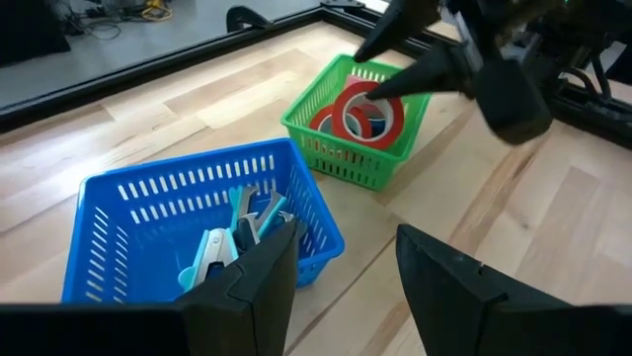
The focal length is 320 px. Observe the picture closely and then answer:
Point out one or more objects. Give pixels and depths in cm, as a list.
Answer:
- blue bin (178, 188): 24.9 cm
- green bin (340, 162): 29.2 cm

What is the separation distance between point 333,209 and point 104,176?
0.582 feet

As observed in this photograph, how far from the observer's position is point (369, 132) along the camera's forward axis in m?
0.290

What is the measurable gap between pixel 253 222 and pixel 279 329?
0.517 ft

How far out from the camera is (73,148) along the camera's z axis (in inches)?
12.56

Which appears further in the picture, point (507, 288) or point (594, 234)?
point (594, 234)

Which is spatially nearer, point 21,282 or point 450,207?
point 21,282

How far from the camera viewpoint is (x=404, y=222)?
0.281 metres

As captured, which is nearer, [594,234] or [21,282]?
[21,282]

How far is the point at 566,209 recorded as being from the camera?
303 millimetres

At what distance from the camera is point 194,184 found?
0.251 meters

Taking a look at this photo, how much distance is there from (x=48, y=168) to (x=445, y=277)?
0.366 m

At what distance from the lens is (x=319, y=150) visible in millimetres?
295

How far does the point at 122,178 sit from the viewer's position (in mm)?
227

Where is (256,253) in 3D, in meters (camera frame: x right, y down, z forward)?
(-0.016, 0.018, 0.081)

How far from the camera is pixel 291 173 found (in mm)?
261

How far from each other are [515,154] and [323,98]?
0.224 metres

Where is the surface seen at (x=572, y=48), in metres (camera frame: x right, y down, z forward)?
(0.298, -0.155, 0.372)
